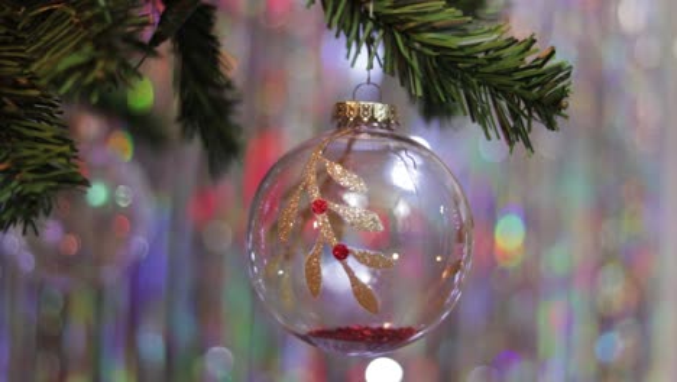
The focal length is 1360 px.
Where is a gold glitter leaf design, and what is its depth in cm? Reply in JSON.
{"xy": [329, 230], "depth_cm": 46.4}
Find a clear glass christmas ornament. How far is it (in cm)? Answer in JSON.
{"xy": [360, 238], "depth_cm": 46.3}
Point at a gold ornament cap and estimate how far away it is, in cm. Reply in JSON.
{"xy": [366, 115], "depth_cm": 49.8}
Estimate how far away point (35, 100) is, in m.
0.400
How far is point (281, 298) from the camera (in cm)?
47.5
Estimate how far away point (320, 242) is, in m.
0.464
